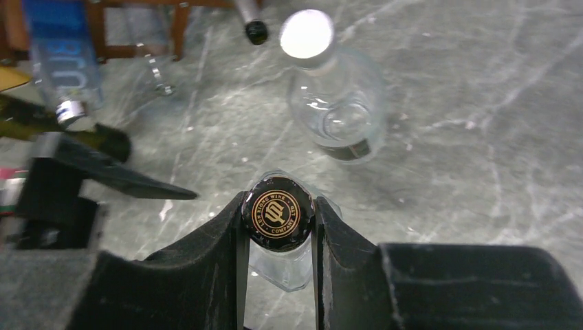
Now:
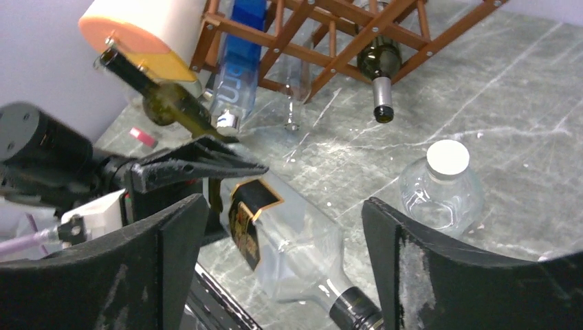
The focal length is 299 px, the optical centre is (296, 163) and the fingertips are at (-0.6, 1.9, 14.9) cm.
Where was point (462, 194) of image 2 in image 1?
[355, 81]
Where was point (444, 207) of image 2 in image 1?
[358, 109]
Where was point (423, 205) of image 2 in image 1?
[336, 118]
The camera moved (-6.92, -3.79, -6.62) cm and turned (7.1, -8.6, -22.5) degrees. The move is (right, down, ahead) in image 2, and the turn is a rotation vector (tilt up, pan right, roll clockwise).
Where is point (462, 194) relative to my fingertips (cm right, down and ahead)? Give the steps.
In image 1: (355, 81)
Lens distortion: small
With the camera's turn undone = (355, 81) rotated by (-7.1, 8.6, 22.5) degrees = (421, 154)
Shift in x = 421 - 462 = -41 px
Pixels from centre = 421 - 296 = 125 px
Depth = (focal length * move right - pixels from centre * move ahead) / shift = (299 * (-6.92) - 125 * (-6.62)) / (-41) = (-2069.08 - (-827.5)) / (-41) = -1241.58 / (-41) = 30.3 cm
Right of the camera = (x - centre x) * depth / focal length = (462 - 296) * 30.3 / 299 = 16.8 cm
Down from the camera = (y - centre y) * depth / focal length = (194 - 163) * 30.3 / 299 = 3.1 cm
From the fingertips = (right, down, depth) - fingertips = (16.8, 3.1, 30.3) - (-0.6, 1.9, 14.9) = (17.4, 1.2, 15.4) cm
Would the fingertips close on that exact spot? no
